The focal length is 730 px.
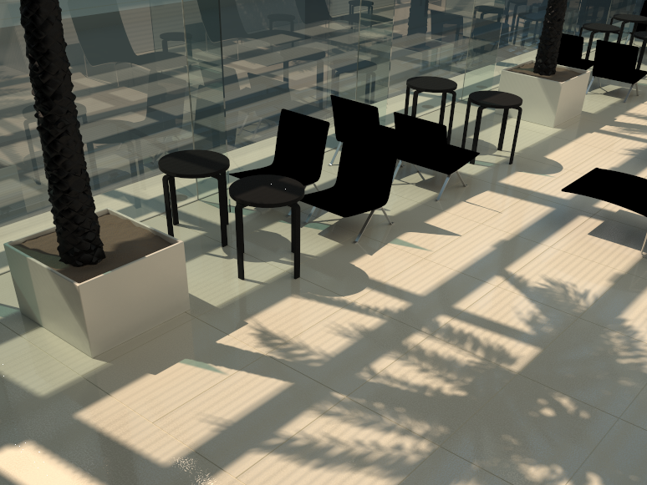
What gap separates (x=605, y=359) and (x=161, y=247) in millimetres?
3730

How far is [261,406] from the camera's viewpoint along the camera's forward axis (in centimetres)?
515

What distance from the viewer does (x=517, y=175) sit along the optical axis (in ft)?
31.0

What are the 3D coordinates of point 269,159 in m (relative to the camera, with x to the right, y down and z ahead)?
(-0.65, -0.98, 9.18)

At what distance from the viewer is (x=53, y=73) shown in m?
5.10

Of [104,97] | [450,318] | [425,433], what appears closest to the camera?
[425,433]

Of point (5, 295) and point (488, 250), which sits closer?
point (5, 295)

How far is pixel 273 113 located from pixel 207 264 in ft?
8.61

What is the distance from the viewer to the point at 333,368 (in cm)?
559

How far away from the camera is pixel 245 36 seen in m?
8.32

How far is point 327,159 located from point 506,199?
2416 millimetres

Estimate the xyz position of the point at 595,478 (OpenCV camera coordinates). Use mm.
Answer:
(1783, 1532, 4550)

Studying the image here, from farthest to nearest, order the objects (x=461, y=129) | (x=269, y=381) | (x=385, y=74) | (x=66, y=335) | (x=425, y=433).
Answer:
1. (x=461, y=129)
2. (x=385, y=74)
3. (x=66, y=335)
4. (x=269, y=381)
5. (x=425, y=433)

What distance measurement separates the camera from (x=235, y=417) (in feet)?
16.5

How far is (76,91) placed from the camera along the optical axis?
272 inches

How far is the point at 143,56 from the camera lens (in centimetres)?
737

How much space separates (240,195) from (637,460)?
153 inches

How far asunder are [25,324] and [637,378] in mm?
4959

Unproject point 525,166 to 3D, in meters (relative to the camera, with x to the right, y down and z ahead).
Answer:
(2.63, -0.97, 9.75)

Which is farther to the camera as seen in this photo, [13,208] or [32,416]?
[13,208]

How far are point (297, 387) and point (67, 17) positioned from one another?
12.4 ft

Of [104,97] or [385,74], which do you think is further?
[385,74]

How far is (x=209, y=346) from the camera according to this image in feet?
19.1
